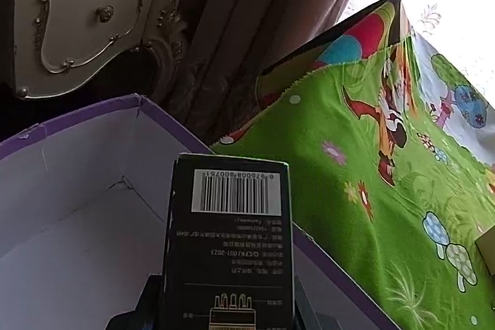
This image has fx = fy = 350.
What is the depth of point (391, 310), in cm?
24.0
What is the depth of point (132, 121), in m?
0.29
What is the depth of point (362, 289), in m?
0.24
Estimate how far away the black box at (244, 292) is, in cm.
9.8
